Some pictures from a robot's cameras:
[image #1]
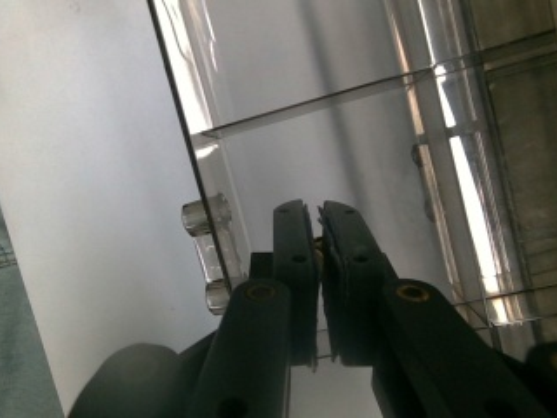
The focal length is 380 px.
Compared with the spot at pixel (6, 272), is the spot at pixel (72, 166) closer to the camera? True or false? True
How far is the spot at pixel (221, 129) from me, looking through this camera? 18.9 centimeters.
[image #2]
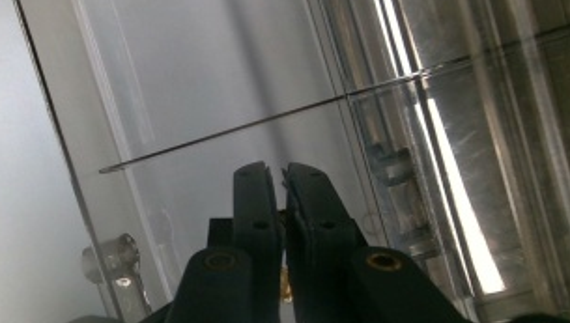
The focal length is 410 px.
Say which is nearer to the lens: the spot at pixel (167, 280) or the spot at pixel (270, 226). The spot at pixel (270, 226), by the look of it.
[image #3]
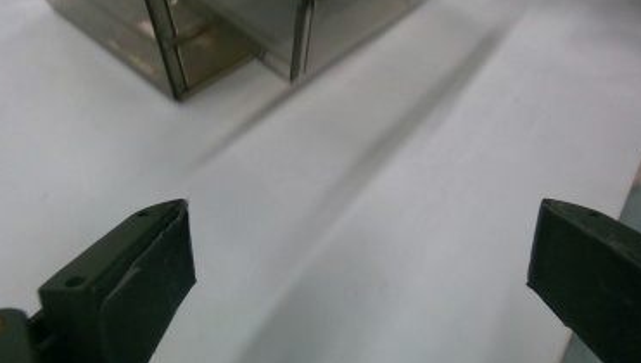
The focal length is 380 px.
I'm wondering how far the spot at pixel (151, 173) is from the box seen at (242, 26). Just about 8.8 centimeters.
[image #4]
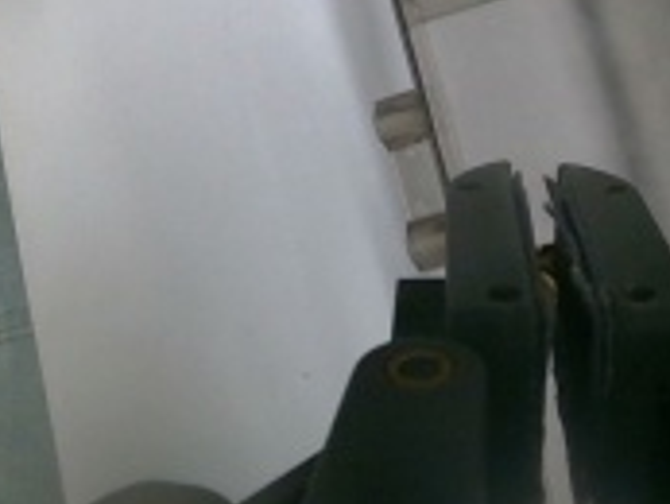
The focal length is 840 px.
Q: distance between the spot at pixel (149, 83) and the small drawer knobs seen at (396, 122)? 12.3 centimeters
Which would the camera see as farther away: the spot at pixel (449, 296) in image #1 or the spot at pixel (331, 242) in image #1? The spot at pixel (449, 296) in image #1 sits farther back.
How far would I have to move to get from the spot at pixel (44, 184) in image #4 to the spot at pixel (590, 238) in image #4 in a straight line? My estimate is 21.7 centimeters.
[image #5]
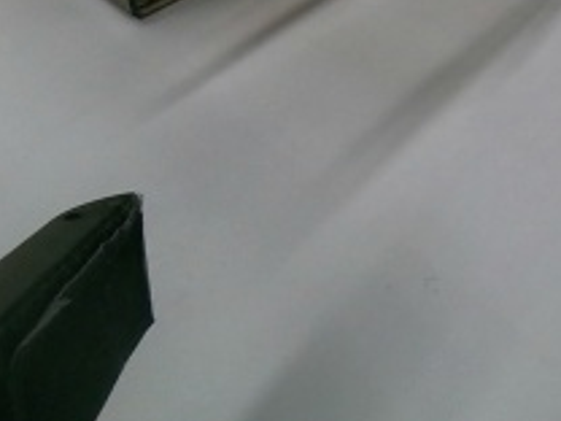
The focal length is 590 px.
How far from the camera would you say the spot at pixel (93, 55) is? About 21.8 centimeters from the camera.
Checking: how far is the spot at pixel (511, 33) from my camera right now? That's 22.6 centimeters.
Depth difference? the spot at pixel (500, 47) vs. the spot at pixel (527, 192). About 3.8 centimeters further away.
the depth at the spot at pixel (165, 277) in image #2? It's 18.4 centimeters away.
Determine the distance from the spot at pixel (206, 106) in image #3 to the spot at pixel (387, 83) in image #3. ~11.1 centimeters
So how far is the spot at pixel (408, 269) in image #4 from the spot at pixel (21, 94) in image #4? I'd say 13.2 centimeters.
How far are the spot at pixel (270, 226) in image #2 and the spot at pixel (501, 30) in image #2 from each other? 14.1 centimeters
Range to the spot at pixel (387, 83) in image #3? It's roughly 23.7 centimeters from the lens.
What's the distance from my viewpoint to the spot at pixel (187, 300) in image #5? The camera is 16.5 centimeters from the spot at pixel (187, 300) in image #5.
